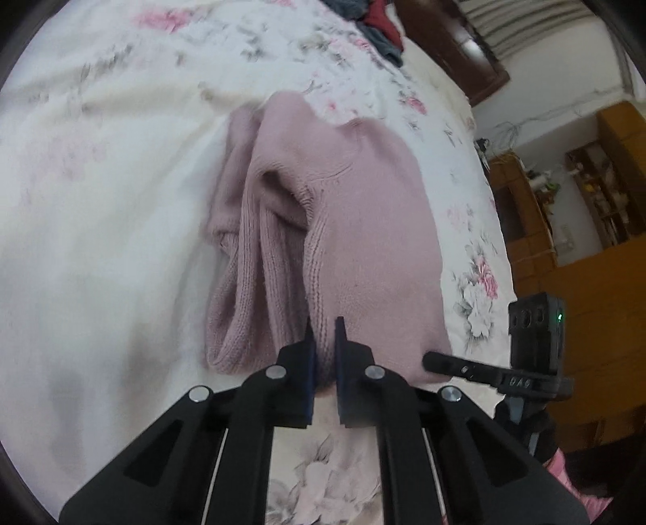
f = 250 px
The ribbed sleeve @ column 242, row 258 vs the dusty-pink knitted sweater @ column 347, row 225, which is nearer the lens?
the ribbed sleeve
The spot at column 419, row 402 vs the spot at column 276, row 219, which is nearer the lens?
the spot at column 419, row 402
The spot at column 359, row 280 vs the spot at column 279, row 240, which is nearer the lens?
the spot at column 279, row 240
The spot at column 456, row 156 vs the spot at column 132, row 180, which is nearer the lens?
the spot at column 132, row 180
Report the depth value at the spot at column 385, row 95. Report lengths in centimetres. Roughly is fine.
50 cm
Give me the direct distance from the dusty-pink knitted sweater @ column 347, row 225 to the ribbed sleeve @ column 242, row 258. Report lengths in centimetres. Roughly is fine.
8 cm
So how far is the spot at column 456, row 156 from the spot at column 276, row 219, in centimetres? Roughly is fine.
77 cm
